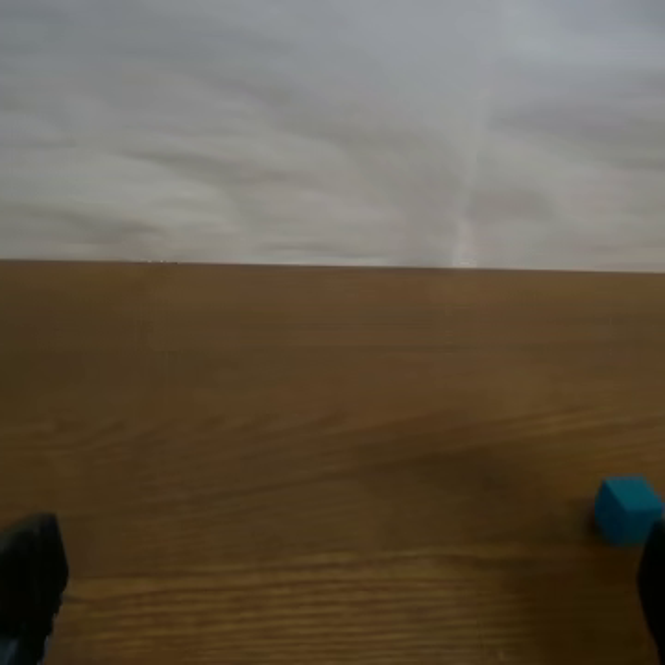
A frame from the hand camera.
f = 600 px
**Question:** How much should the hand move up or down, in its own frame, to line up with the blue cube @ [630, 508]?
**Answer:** down by 16.0 centimetres

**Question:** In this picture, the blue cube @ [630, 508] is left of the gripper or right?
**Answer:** right

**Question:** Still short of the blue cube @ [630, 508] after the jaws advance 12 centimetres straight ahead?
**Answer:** yes

